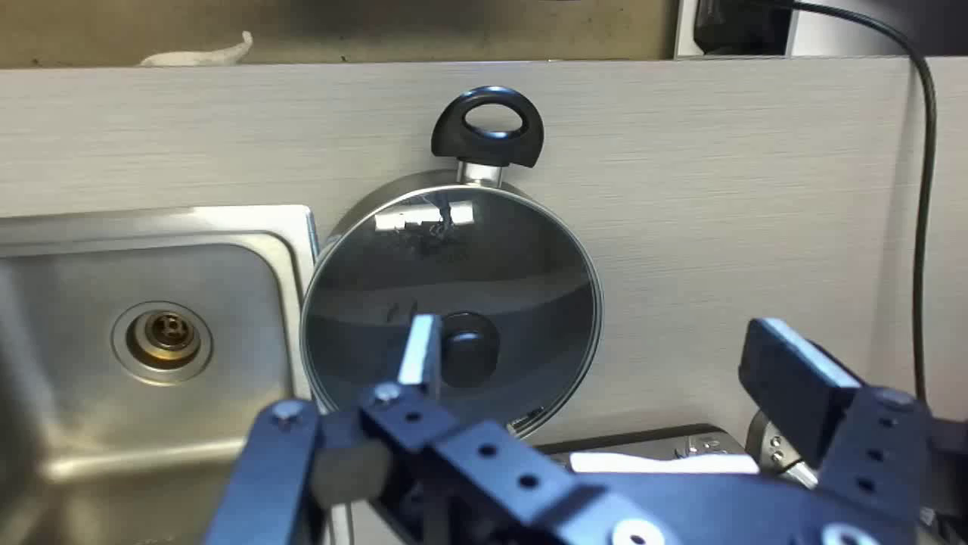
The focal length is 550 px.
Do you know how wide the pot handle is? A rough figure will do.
55 millimetres
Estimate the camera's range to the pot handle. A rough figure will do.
412 millimetres
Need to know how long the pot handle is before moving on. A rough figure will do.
79 millimetres
